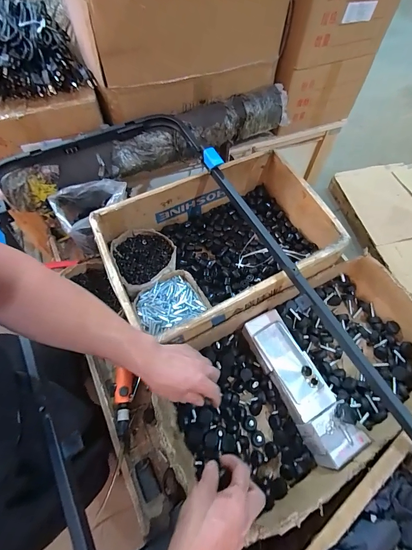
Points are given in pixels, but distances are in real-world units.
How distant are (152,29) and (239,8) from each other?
246mm

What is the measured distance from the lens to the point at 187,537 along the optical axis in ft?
1.302

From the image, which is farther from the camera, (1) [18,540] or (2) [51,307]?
(1) [18,540]

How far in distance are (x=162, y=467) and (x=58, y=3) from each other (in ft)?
4.459

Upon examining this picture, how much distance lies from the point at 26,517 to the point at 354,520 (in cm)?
48.6

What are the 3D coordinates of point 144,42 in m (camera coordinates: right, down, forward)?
(-0.145, -0.556, 0.685)

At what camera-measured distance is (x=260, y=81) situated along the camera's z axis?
0.881m

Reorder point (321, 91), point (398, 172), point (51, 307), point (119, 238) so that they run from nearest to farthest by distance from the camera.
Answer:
point (51, 307) → point (119, 238) → point (321, 91) → point (398, 172)

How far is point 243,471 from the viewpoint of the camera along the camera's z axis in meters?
0.471

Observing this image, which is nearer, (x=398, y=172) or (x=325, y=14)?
(x=325, y=14)

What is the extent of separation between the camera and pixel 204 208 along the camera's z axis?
895 mm

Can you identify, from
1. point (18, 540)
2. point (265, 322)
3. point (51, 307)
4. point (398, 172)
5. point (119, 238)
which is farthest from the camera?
point (398, 172)

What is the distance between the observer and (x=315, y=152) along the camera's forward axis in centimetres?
123.4

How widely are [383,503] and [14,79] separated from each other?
1132 millimetres

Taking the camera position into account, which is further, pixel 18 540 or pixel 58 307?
pixel 18 540

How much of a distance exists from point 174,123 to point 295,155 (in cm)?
68.0

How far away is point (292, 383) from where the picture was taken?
2.144 feet

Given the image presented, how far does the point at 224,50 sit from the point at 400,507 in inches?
42.21

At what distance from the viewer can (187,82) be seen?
81.1cm

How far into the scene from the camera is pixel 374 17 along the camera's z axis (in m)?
0.788

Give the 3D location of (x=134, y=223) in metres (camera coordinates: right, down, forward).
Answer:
(-0.180, -0.139, 0.797)

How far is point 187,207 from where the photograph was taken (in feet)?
2.784

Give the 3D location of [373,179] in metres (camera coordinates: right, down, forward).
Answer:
(0.995, -0.565, 1.682)
